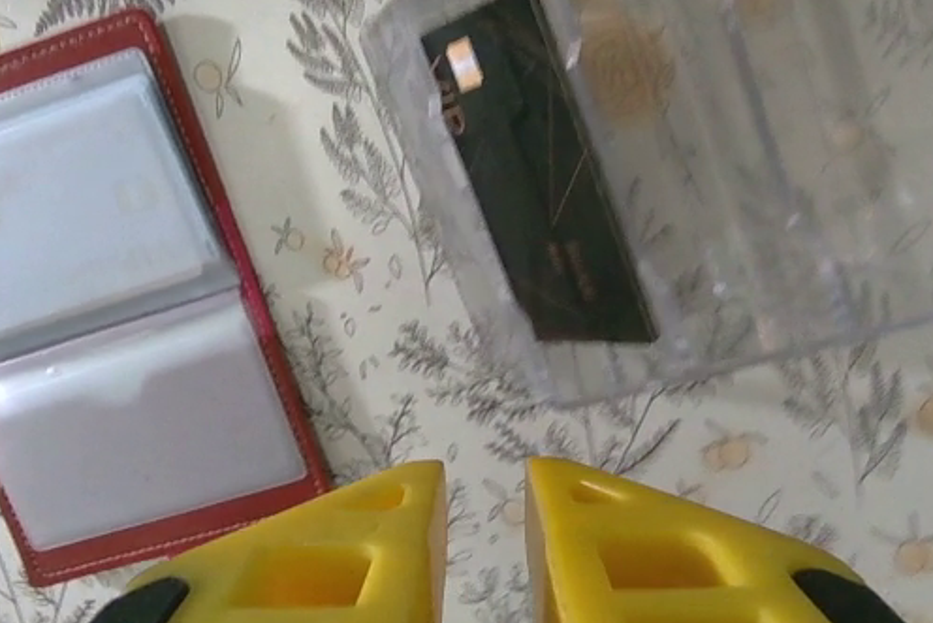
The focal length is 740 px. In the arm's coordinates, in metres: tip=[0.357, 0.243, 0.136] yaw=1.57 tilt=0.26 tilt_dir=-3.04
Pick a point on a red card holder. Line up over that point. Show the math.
Red card holder: pixel (55, 238)
Where the gripper would land: (492, 260)
Error right in the picture ≈ -0.123 m
Error up in the picture ≈ 0.010 m
Picture right, in the arm's axes = (cos(yaw), sin(yaw)) = (cos(1.57), sin(1.57)) = (0.001, 1.000)
Picture up, in the arm's axes = (-sin(yaw), cos(yaw)) = (-1.000, 0.001)
Move = error right · picture right + error up · picture up = -0.123 · (0.001, 1.000) + 0.010 · (-1.000, 0.001) = (-0.010, -0.123) m
Goal = tip + move = (0.357, 0.243) + (-0.010, -0.123) = (0.347, 0.120) m
Length of the move = √((-0.010)² + (-0.123)²) = 0.123 m
Lined up before the move (within 0.02 m)? 0.123 ≥ 0.02, so no
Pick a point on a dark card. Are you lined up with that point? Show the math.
Dark card: pixel (512, 115)
Where the gripper would land: (492, 260)
Error right in the picture ≈ 0.006 m
Error up in the picture ≈ 0.043 m
Picture right, in the arm's axes = (cos(yaw), sin(yaw)) = (cos(1.57), sin(1.57)) = (0.001, 1.000)
Picture up, in the arm's axes = (-sin(yaw), cos(yaw)) = (-1.000, 0.001)
Move = error right · picture right + error up · picture up = 0.006 · (0.001, 1.000) + 0.043 · (-1.000, 0.001) = (-0.043, 0.006) m
Goal = tip + move = (0.357, 0.243) + (-0.043, 0.006) = (0.314, 0.249) m
Length of the move = √((-0.043)² + 0.006²) = 0.043 m
Lined up (within 0.02 m)? 0.043 ≥ 0.02, so no
